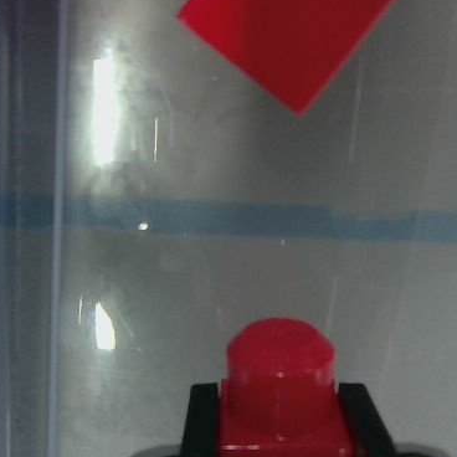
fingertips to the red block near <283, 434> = 3cm
